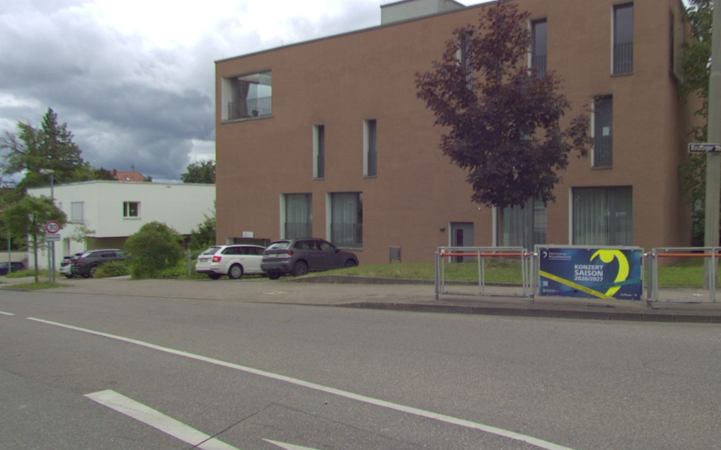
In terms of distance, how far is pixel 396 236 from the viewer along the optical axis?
25.1 metres

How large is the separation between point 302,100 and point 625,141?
51.1 ft

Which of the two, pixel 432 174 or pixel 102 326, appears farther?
pixel 432 174

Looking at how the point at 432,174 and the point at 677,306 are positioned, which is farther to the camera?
the point at 432,174

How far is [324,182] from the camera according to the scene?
27531 mm

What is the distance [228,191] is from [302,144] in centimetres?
597

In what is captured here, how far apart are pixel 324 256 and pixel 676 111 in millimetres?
14516

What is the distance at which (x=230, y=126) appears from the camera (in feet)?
104

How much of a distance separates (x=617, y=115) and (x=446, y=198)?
7440 mm

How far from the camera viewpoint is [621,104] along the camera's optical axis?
62.3 ft

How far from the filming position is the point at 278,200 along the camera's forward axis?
29509 mm

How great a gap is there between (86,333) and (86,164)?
7574 cm

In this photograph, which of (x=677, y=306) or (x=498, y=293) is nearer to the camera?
(x=677, y=306)

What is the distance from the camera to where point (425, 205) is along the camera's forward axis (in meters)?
24.1

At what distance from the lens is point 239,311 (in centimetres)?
1325

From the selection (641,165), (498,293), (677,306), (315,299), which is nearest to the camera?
(677,306)

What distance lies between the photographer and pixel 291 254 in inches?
838

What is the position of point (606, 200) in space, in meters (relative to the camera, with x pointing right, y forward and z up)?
(9.01, 19.96, 0.87)

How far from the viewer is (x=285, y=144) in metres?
29.1

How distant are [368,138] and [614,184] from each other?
11.4 m

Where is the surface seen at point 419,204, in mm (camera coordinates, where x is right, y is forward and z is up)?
(2566, 24258, 869)

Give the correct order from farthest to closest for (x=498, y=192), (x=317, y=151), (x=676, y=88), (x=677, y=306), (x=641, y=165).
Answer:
(x=317, y=151) → (x=676, y=88) → (x=641, y=165) → (x=498, y=192) → (x=677, y=306)

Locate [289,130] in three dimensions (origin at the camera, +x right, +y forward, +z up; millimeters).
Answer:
(-3540, 28930, 4636)
